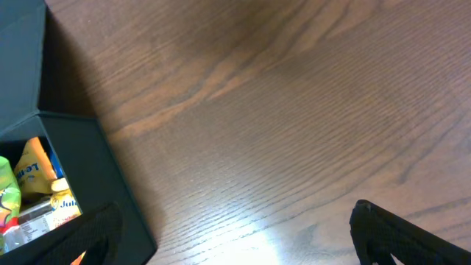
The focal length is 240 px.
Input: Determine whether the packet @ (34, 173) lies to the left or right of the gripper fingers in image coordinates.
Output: Left.
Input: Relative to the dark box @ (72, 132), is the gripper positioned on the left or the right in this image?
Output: Right.
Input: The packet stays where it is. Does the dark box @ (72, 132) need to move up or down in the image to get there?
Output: Down.
